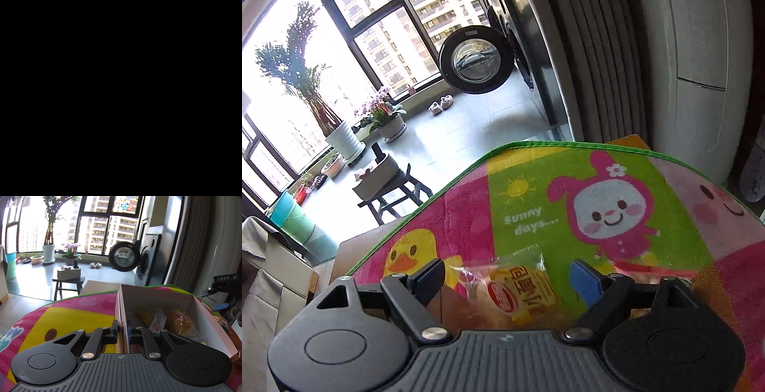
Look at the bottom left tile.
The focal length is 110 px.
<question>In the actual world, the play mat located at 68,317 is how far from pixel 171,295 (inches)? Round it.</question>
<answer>9 in</answer>
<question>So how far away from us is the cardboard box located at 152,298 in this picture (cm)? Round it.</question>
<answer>25 cm</answer>
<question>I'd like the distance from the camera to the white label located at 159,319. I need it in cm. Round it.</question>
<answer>21 cm</answer>
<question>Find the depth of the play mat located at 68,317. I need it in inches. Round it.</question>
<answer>8 in</answer>
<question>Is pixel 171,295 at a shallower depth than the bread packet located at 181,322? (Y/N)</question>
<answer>N</answer>
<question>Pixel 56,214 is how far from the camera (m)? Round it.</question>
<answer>1.69 m</answer>
